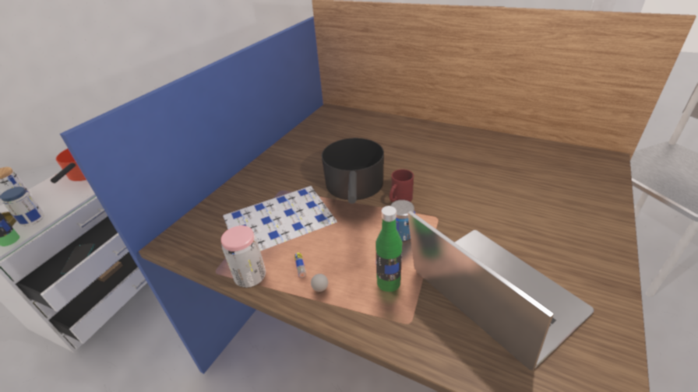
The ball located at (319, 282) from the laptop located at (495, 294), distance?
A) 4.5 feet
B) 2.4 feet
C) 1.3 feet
C) 1.3 feet
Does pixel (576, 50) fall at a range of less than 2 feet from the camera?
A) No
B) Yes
A) No
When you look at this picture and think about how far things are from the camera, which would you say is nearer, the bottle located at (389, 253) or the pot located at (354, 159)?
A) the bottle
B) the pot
A) the bottle
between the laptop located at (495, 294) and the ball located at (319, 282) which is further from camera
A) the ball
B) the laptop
A) the ball
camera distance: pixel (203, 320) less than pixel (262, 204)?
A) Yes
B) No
B) No
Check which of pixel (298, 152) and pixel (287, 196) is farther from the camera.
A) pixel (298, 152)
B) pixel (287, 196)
A) pixel (298, 152)
